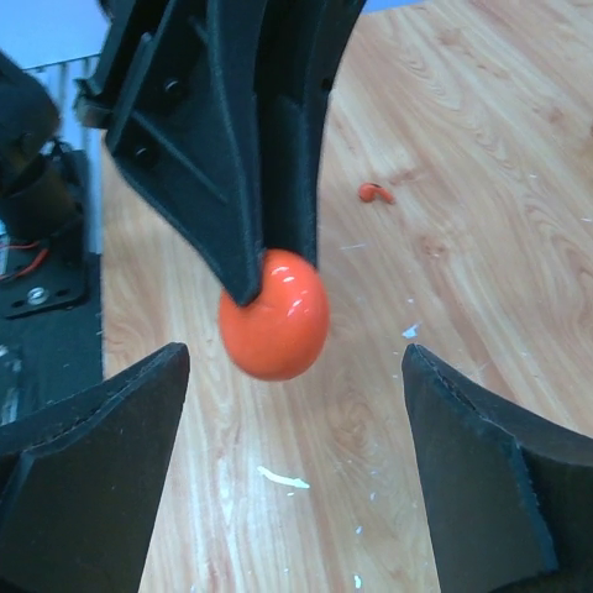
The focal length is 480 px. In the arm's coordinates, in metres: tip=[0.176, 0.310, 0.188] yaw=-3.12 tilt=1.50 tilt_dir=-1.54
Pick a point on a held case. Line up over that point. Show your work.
Held case: at (276, 315)
Going straight down, the gripper lands at: (318, 499)
Gap right in the image ≈ -0.008 m
Gap up in the image ≈ 0.019 m
Image right, in the arm's axes = (cos(yaw), sin(yaw)) = (cos(-3.12), sin(-3.12)) = (-1.000, -0.022)
Image up, in the arm's axes = (-sin(yaw), cos(yaw)) = (0.022, -1.000)
Move = gap right * image right + gap up * image up = -0.008 * (-1.000, -0.022) + 0.019 * (0.022, -1.000) = (0.008, -0.019) m
Goal = tip + move = (0.176, 0.310) + (0.008, -0.019) = (0.184, 0.291) m
Distance to move = sqrt(0.008^2 + (-0.019)^2) = 0.021 m
Lined up before moving (within 0.02 m)? 0.021 >= 0.02, so no
